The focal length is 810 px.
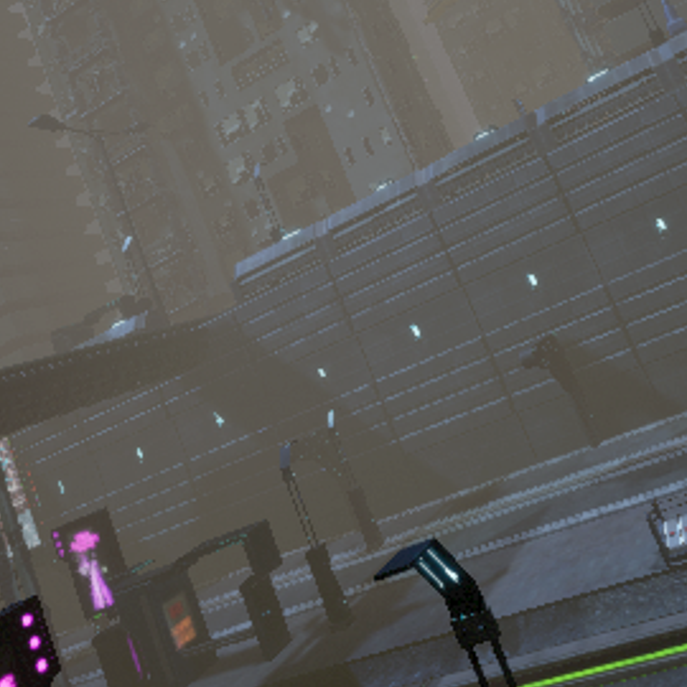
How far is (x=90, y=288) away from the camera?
8070cm

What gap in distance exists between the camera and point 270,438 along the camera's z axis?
43001 mm

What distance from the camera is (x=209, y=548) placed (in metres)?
28.4

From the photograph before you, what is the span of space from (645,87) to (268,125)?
31469mm

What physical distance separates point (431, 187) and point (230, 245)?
25.8 m

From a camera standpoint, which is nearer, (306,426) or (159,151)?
(306,426)

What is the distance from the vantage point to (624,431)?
34411mm

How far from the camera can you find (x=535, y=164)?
33476 millimetres

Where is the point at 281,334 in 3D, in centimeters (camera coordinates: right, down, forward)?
(-285, -75, 4158)

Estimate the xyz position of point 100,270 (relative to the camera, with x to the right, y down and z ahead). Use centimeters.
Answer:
(-2216, -749, 8040)

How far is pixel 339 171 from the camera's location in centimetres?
5948

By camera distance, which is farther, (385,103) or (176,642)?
(385,103)

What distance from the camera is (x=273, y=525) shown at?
44081 mm

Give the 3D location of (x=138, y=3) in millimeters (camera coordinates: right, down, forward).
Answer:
(-15425, -25678, 60249)

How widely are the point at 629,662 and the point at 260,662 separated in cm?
1327

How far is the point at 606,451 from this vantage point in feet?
107

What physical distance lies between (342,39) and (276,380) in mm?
24173

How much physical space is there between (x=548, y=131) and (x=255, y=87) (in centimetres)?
2899

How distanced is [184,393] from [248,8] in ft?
95.2

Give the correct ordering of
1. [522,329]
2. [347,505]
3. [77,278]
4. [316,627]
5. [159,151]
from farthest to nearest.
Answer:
[77,278], [159,151], [347,505], [522,329], [316,627]

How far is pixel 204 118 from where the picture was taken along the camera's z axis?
194ft

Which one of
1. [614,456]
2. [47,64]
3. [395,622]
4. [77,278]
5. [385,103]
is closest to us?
[395,622]
